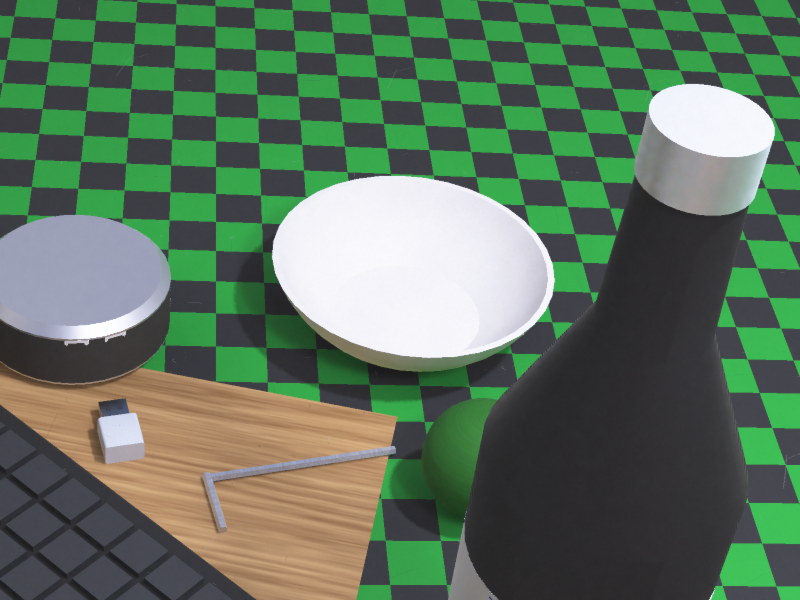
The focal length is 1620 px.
camera-to-bowl at pixel <412, 271> distance: 797 millimeters.
depth of the bottle at pixel <631, 392>: 415 millimeters.
range to the can at pixel <81, 299>: 707 millimeters.
camera depth of pixel <342, 222>: 792 millimeters.
